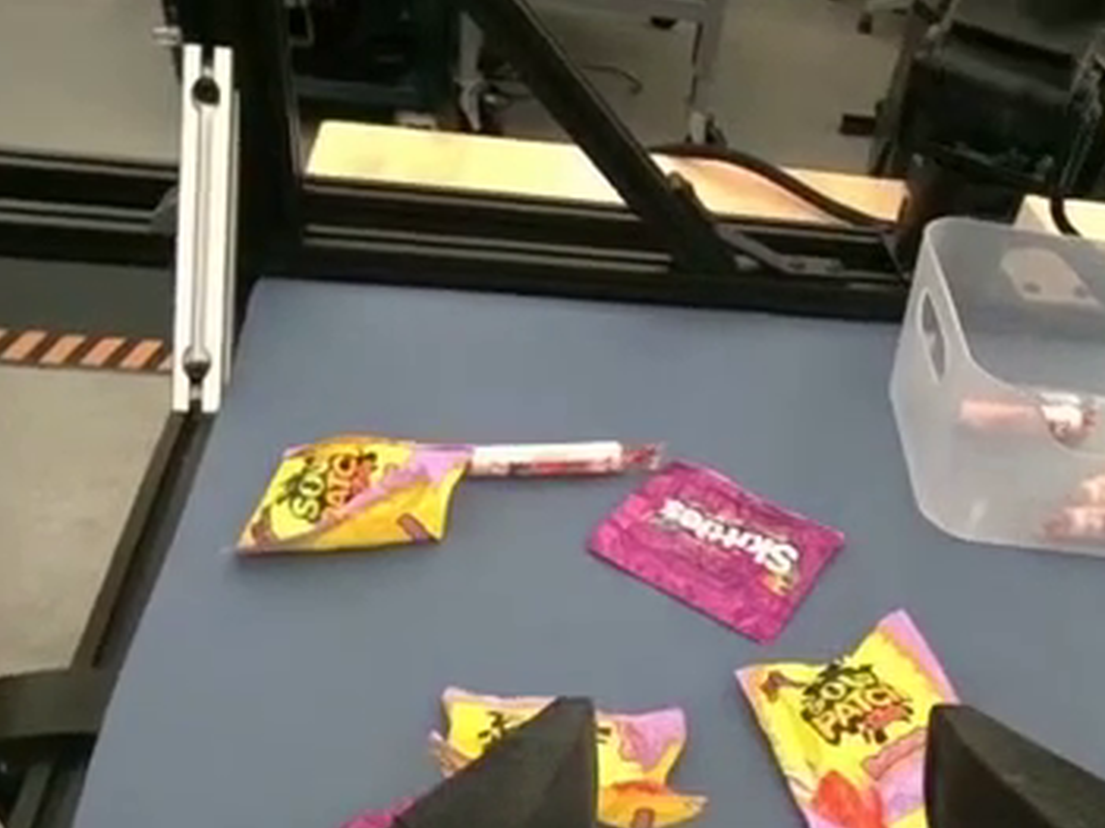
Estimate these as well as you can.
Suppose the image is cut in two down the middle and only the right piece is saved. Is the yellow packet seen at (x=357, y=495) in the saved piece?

No

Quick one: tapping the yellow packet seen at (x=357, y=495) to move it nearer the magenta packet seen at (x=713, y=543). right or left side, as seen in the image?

Left

